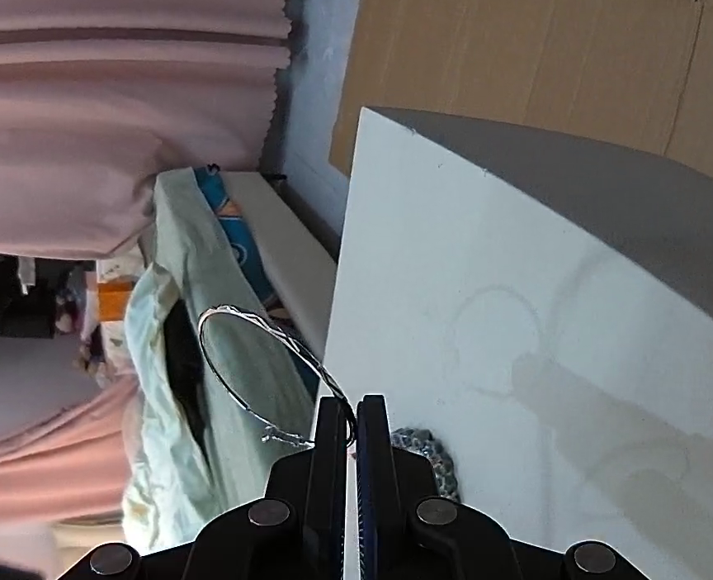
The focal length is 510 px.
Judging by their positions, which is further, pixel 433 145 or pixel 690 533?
pixel 433 145

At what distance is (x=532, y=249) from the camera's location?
165mm

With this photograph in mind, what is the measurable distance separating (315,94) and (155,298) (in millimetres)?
842

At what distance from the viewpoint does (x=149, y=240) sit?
1529 millimetres

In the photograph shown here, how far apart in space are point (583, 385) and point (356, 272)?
0.538 ft

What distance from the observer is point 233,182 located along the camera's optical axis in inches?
59.89

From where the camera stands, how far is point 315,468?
0.302ft

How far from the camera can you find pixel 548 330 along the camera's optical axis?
16.3 centimetres

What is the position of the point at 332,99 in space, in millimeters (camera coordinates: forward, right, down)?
(1334, -64, -523)

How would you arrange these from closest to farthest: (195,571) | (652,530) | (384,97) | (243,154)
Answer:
(195,571) < (652,530) < (384,97) < (243,154)

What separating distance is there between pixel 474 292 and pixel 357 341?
115 mm

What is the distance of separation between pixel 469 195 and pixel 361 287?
0.356 ft

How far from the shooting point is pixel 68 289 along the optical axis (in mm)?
2508

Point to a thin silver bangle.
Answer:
[250,355]

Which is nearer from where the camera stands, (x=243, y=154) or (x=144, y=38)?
(x=144, y=38)

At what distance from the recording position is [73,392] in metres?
2.15

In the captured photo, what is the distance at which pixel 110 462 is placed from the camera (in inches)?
82.63

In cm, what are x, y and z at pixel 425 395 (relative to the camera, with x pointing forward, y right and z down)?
(23.7, 3.3, 5.0)
